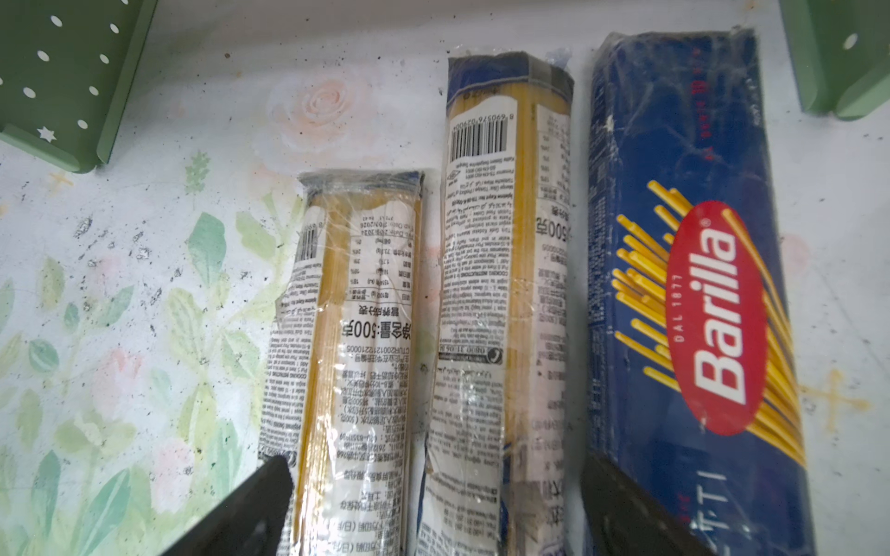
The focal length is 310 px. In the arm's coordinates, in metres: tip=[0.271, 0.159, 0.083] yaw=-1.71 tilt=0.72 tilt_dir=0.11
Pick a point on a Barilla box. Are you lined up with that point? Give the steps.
Barilla box: at (693, 408)
Going straight down, the gripper lands at: (453, 441)
Gap right in the image ≈ 0.091 m
Gap up in the image ≈ 0.015 m
Image right, in the arm's axes = (cos(yaw), sin(yaw)) = (cos(-1.71), sin(-1.71)) = (-0.139, -0.990)
Image up, in the arm's axes = (-sin(yaw), cos(yaw)) = (0.990, -0.139)
Move = gap right × image right + gap up × image up = 0.091 × (-0.139, -0.990) + 0.015 × (0.990, -0.139) = (0.002, -0.092) m
New position = tip + move = (0.271, 0.159) + (0.002, -0.092) = (0.273, 0.067) m
Distance to move = √(0.002² + (-0.092)²) = 0.092 m
Lined up (within 0.02 m)? 0.092 ≥ 0.02, so no
